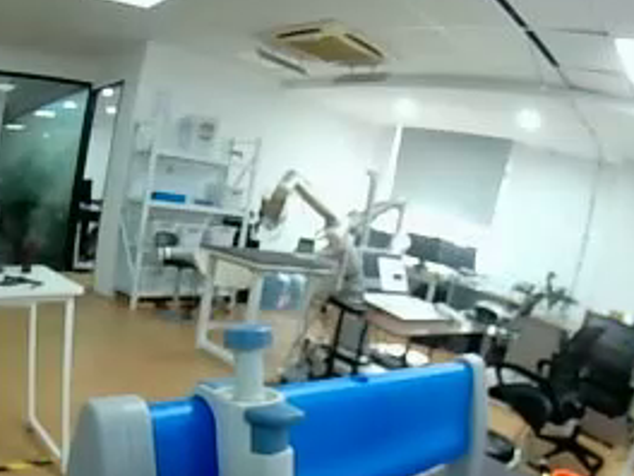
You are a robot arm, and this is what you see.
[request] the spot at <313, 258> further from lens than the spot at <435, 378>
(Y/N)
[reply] Y.
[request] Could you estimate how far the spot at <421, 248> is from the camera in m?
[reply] 6.17 m.
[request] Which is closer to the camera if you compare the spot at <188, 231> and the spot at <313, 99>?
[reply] The spot at <188, 231>.
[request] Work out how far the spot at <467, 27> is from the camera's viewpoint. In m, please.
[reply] 3.24 m.
